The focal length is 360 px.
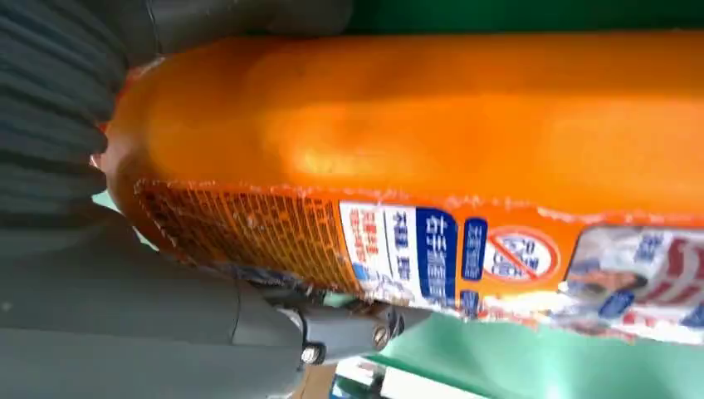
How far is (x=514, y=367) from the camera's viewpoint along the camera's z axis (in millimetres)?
397

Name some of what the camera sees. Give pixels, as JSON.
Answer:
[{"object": "bottle", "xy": [416, 159]}]

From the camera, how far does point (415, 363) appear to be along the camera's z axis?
0.553 meters

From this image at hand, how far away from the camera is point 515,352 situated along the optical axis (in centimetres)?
35.4

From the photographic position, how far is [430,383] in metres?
0.591
